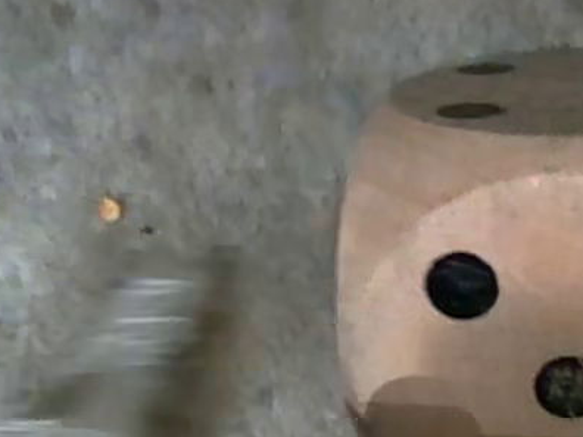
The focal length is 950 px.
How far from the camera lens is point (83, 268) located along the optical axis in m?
0.181

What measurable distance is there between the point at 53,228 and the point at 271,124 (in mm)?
46

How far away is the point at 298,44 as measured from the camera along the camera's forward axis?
158mm

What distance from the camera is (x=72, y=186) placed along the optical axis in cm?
17.7

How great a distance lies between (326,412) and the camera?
174 mm

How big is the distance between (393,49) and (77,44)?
5.4cm

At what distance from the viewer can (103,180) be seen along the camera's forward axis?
0.573 ft

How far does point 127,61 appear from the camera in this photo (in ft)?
0.550

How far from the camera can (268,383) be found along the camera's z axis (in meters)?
0.176

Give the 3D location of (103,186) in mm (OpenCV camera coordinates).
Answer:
(-32, -5, 175)

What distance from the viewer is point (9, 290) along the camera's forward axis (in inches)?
7.35

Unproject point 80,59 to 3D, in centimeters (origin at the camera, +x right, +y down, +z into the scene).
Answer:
(-3.4, -2.6, 17.0)

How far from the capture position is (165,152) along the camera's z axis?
0.170 meters

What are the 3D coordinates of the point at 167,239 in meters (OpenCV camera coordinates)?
(-0.021, 0.004, 0.174)
